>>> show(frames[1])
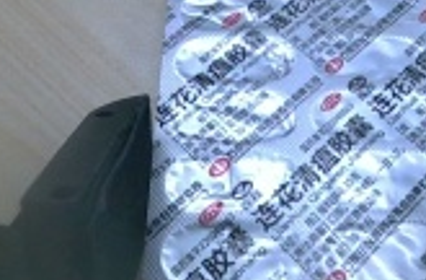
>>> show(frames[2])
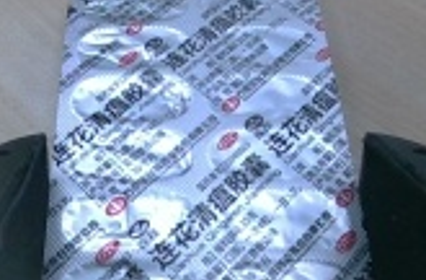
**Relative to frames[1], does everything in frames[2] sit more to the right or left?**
left

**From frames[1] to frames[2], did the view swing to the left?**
no

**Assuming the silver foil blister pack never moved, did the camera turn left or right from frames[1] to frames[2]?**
right

